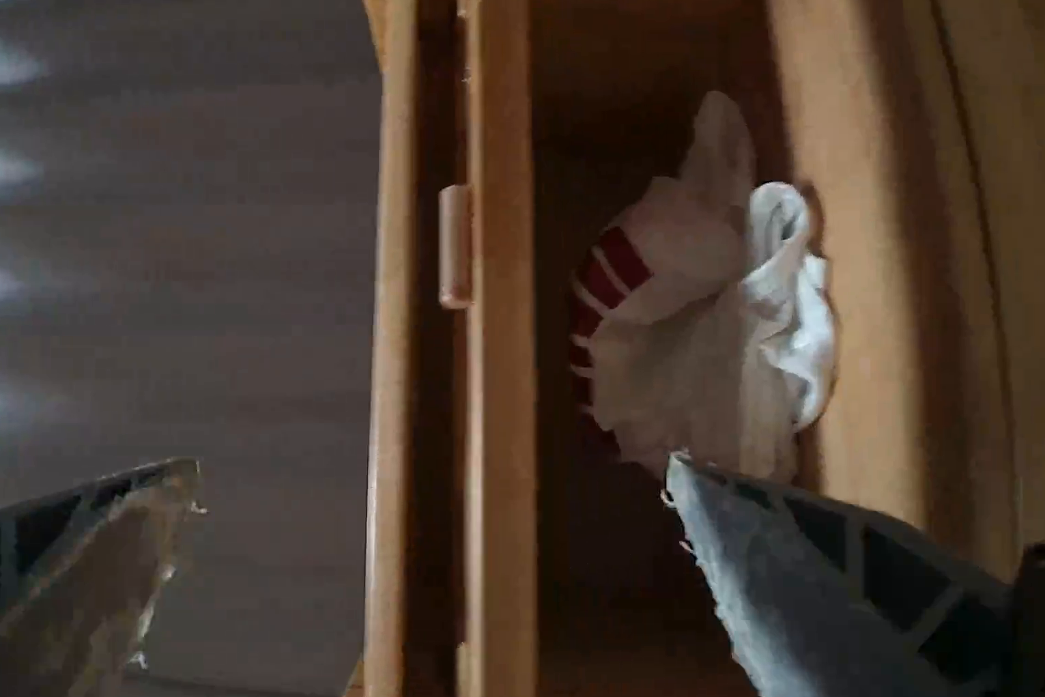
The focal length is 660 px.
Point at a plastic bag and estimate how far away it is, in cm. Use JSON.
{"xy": [701, 317], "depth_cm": 35.3}
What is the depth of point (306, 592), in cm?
103.8
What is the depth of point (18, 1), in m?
1.319
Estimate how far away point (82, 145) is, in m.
1.235
